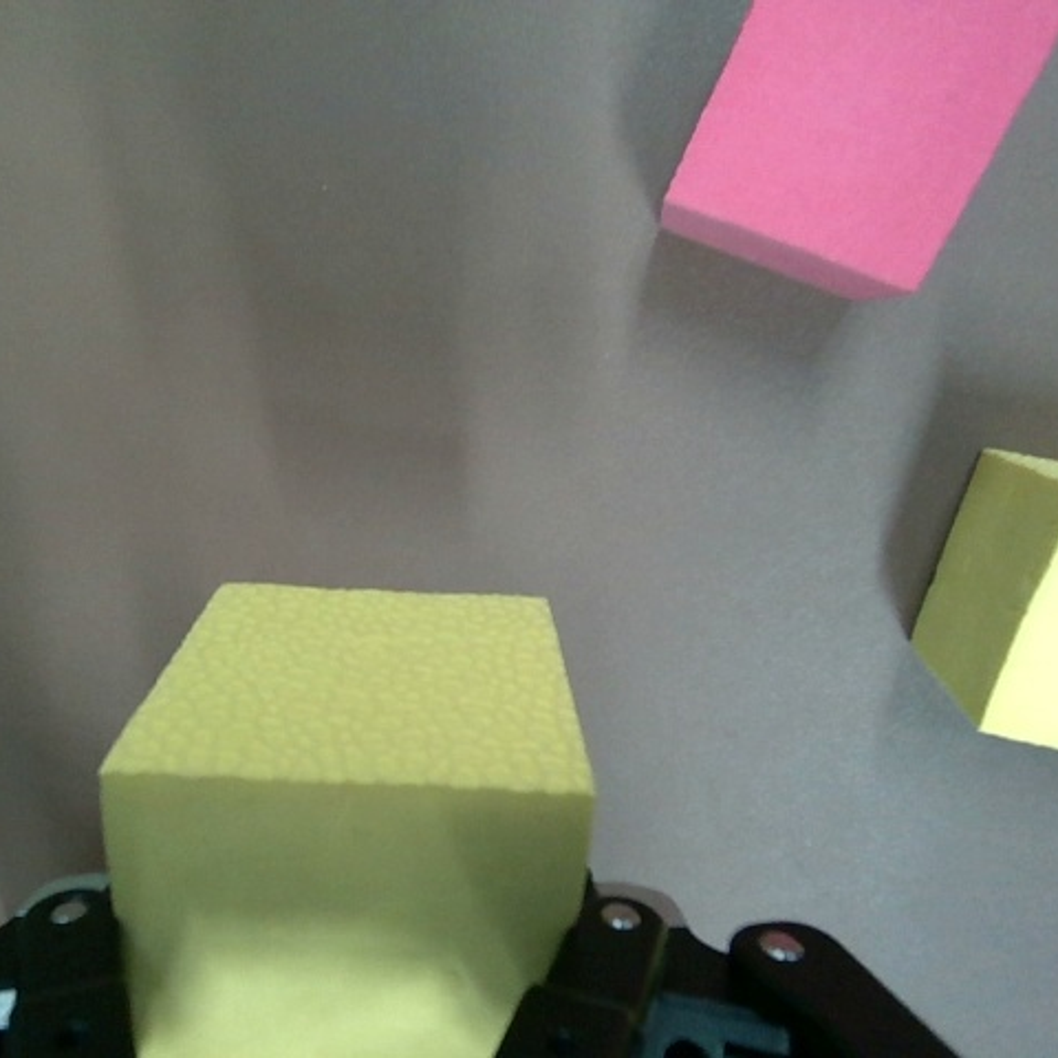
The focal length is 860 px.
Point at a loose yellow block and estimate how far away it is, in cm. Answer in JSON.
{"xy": [1034, 629], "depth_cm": 19.9}
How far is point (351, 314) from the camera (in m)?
0.275
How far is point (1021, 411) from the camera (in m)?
0.239
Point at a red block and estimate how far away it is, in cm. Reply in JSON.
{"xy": [858, 133], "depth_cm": 18.0}
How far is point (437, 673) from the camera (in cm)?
12.9
